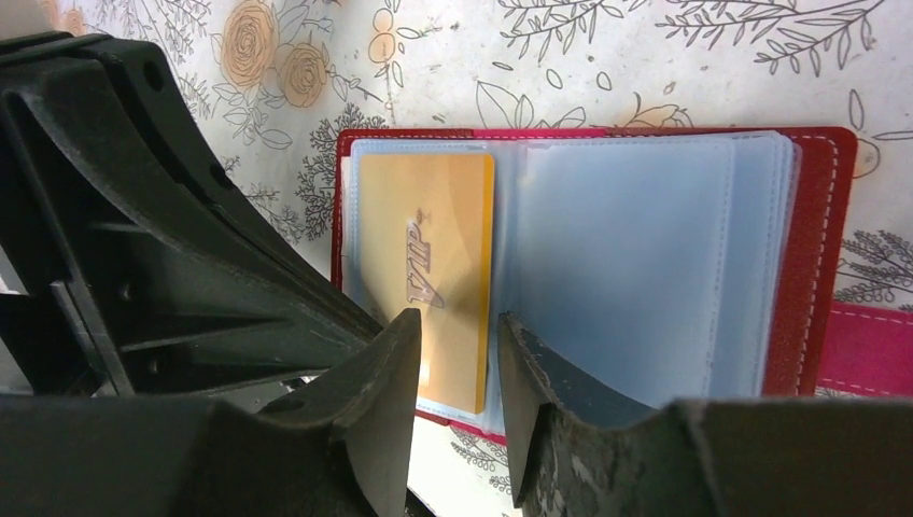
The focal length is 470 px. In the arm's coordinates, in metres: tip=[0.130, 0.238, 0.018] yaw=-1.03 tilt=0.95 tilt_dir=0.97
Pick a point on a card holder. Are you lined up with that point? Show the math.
Card holder: pixel (818, 248)
Where the gripper would land, going straight down: (467, 318)
Gap right in the picture ≈ 0.094 m
Gap up in the picture ≈ 0.023 m
Picture right, in the arm's axes = (cos(yaw), sin(yaw)) = (cos(-1.03), sin(-1.03)) = (0.515, -0.857)
Picture up, in the arm's axes = (-sin(yaw), cos(yaw)) = (0.857, 0.515)
Move = gap right * picture right + gap up * picture up = 0.094 * (0.515, -0.857) + 0.023 * (0.857, 0.515) = (0.068, -0.069) m
Goal = tip + move = (0.130, 0.238) + (0.068, -0.069) = (0.198, 0.169) m
Distance to move = sqrt(0.068^2 + (-0.069)^2) = 0.097 m
Lined up (within 0.02 m)? 0.097 >= 0.02, so no
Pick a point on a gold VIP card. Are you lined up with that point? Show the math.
Gold VIP card: pixel (425, 248)
Where the gripper would land, going straight down: (467, 318)
Gap right in the picture ≈ -0.015 m
Gap up in the picture ≈ 0.023 m
Picture right, in the arm's axes = (cos(yaw), sin(yaw)) = (cos(-1.03), sin(-1.03)) = (0.515, -0.857)
Picture up, in the arm's axes = (-sin(yaw), cos(yaw)) = (0.857, 0.515)
Move = gap right * picture right + gap up * picture up = -0.015 * (0.515, -0.857) + 0.023 * (0.857, 0.515) = (0.012, 0.025) m
Goal = tip + move = (0.130, 0.238) + (0.012, 0.025) = (0.142, 0.263) m
Distance to move = sqrt(0.012^2 + 0.025^2) = 0.028 m
Lined up (within 0.02 m)? 0.028 >= 0.02, so no
